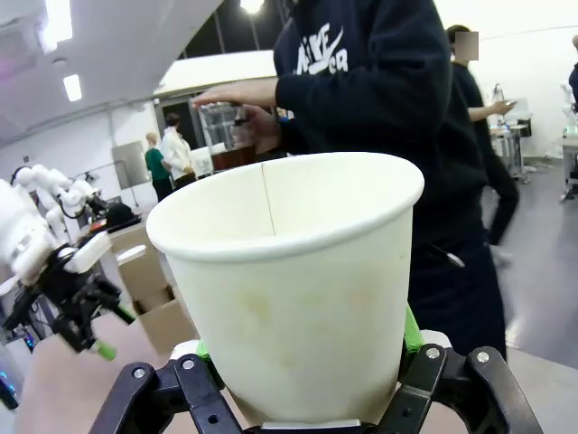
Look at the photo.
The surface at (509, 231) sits 257.1 cm from the camera.
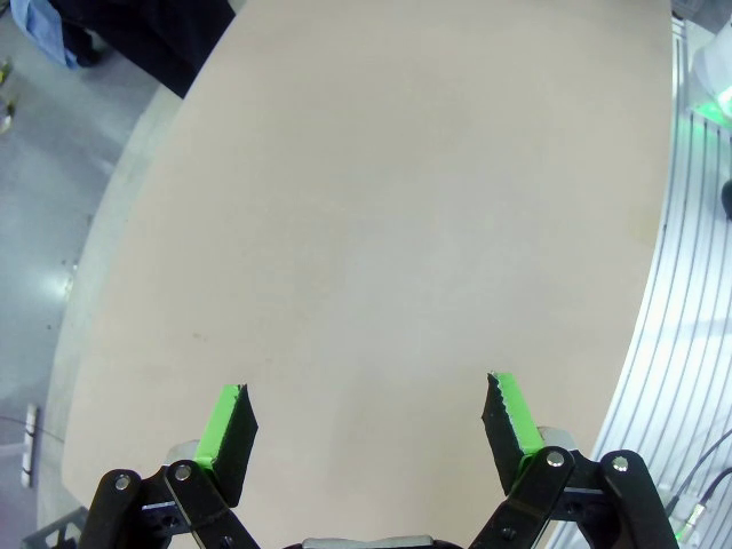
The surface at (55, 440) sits 148.1 cm from the camera.
